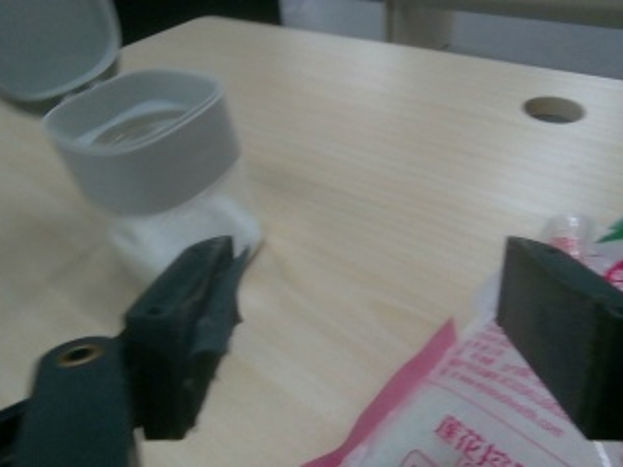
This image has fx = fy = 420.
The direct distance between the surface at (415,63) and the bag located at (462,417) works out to 41.3 centimeters.
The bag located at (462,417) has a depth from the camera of 13.2 centimeters.
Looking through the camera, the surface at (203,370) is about 7.6 centimeters away.
